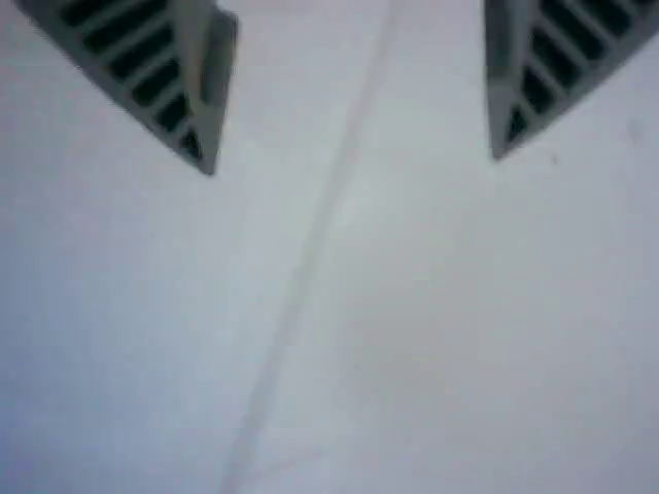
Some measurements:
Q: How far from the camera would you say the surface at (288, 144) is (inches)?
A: 6.0in
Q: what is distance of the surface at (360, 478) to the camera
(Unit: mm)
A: 178mm
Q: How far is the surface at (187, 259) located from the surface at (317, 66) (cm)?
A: 7.7cm
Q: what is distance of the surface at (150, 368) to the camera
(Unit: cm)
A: 17.0cm
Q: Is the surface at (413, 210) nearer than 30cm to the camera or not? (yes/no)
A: yes
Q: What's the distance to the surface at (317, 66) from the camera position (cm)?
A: 14.7cm
